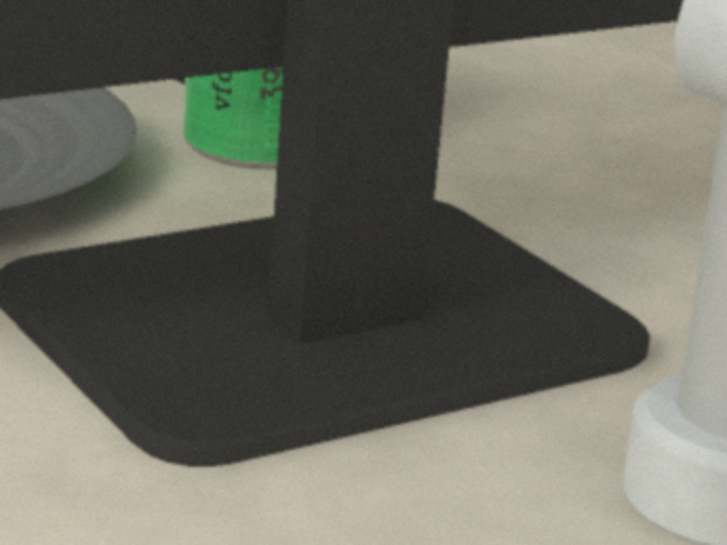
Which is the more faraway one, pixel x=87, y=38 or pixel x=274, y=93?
Pixel x=274, y=93.
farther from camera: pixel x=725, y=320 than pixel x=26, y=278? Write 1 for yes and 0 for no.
0
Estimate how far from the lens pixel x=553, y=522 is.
Roughly 24.6 inches.
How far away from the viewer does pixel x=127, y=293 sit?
Roughly 29.0 inches.
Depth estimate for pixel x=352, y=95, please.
Roughly 26.7 inches.
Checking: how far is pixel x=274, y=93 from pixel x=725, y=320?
Roughly 13.2 inches.
